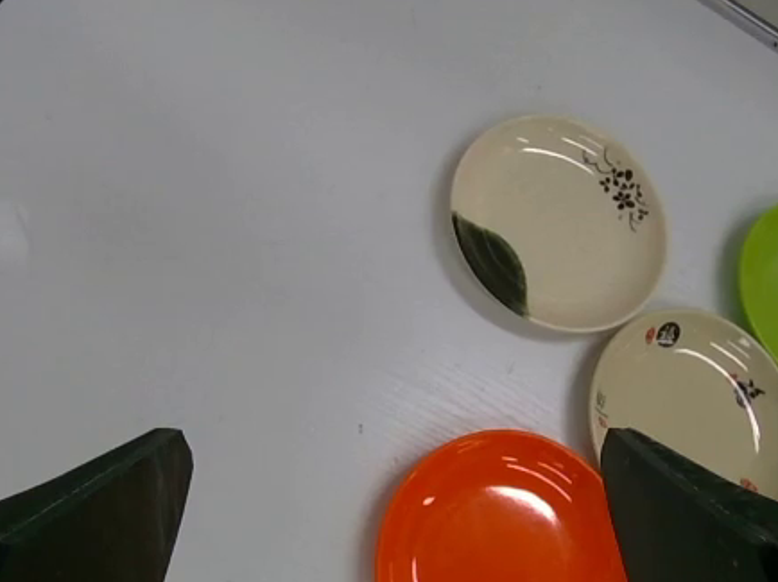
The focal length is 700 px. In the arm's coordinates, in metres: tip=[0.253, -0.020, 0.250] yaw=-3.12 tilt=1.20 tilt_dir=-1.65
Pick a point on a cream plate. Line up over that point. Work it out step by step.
Cream plate: pixel (560, 221)
Where the gripper would land: (292, 525)
Offset right in the picture ≈ 0.164 m
Offset up in the picture ≈ 0.197 m
Picture right, in the arm's axes = (cos(yaw), sin(yaw)) = (cos(-3.12), sin(-3.12)) = (-1.000, -0.022)
Picture up, in the arm's axes = (-sin(yaw), cos(yaw)) = (0.022, -1.000)
Move = offset right × picture right + offset up × picture up = 0.164 × (-1.000, -0.022) + 0.197 × (0.022, -1.000) = (-0.160, -0.201) m
New position = tip + move = (0.253, -0.020) + (-0.160, -0.201) = (0.093, -0.221) m
Length of the move = √((-0.160)² + (-0.201)²) = 0.257 m
Lined up before the move (within 0.02 m)? 0.257 ≥ 0.02, so no
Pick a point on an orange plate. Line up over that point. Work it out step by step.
Orange plate: pixel (499, 575)
Where the gripper would land: (292, 525)
Offset right in the picture ≈ 0.113 m
Offset up in the picture ≈ -0.026 m
Picture right, in the arm's axes = (cos(yaw), sin(yaw)) = (cos(-3.12), sin(-3.12)) = (-1.000, -0.022)
Picture up, in the arm's axes = (-sin(yaw), cos(yaw)) = (0.022, -1.000)
Move = offset right × picture right + offset up × picture up = 0.113 × (-1.000, -0.022) + (-0.026) × (0.022, -1.000) = (-0.114, 0.024) m
New position = tip + move = (0.253, -0.020) + (-0.114, 0.024) = (0.139, 0.004) m
Length of the move = √((-0.114)² + 0.024²) = 0.116 m
Lined up before the move (within 0.02 m)? 0.116 ≥ 0.02, so no
